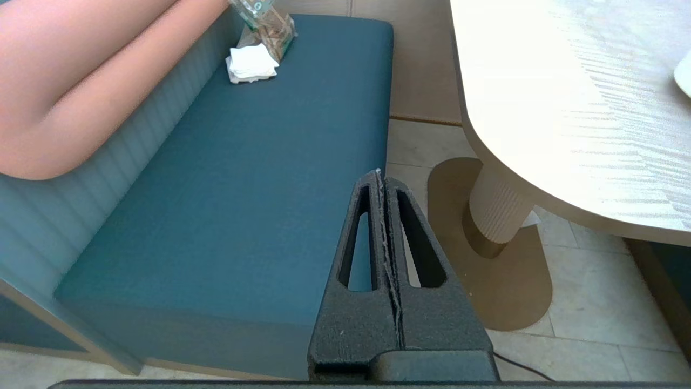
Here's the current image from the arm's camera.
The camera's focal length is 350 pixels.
Pixel (495, 83) vs pixel (150, 330), which is nearer the lens?
Answer: pixel (495, 83)
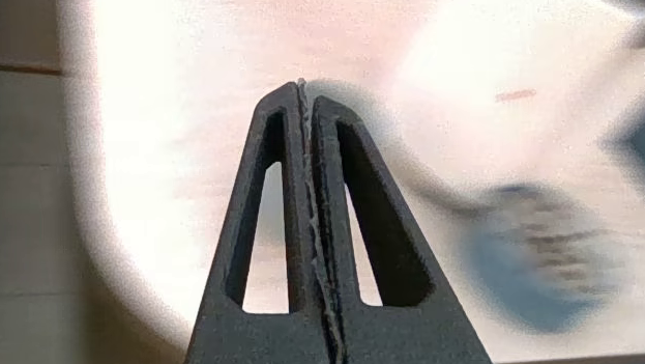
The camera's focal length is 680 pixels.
Pixel (527, 260) vs pixel (16, 211), which is nearer the lens?
Answer: pixel (527, 260)
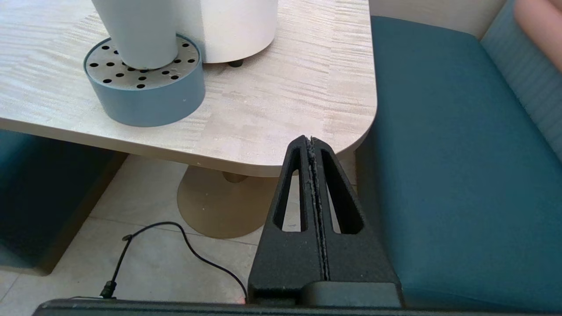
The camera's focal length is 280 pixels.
Pixel (465, 249) vs pixel (46, 109), which is nearer the lens?
Answer: pixel (46, 109)
